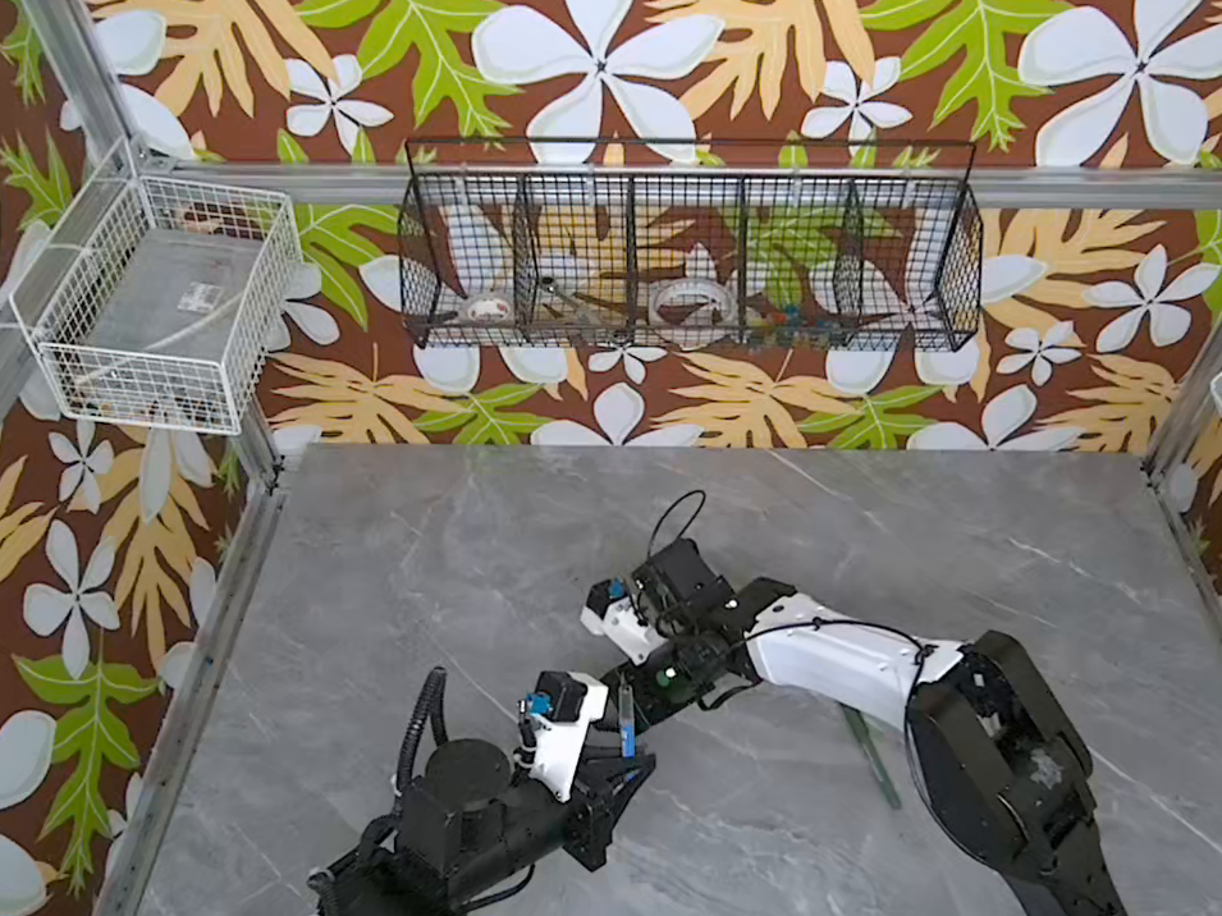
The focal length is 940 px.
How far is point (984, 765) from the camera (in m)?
0.585
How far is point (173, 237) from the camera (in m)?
0.952
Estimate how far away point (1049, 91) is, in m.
0.891
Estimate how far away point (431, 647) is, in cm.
105.3
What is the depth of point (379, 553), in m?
1.140
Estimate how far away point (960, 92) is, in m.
0.893
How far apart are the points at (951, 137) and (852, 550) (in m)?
0.463
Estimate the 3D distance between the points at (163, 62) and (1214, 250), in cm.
109.2
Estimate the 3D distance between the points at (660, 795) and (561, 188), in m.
0.615
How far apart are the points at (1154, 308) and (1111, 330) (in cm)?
5.0
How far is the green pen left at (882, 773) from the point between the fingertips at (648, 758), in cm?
28.7
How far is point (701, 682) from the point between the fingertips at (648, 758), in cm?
10.3
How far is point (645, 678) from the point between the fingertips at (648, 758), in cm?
11.8
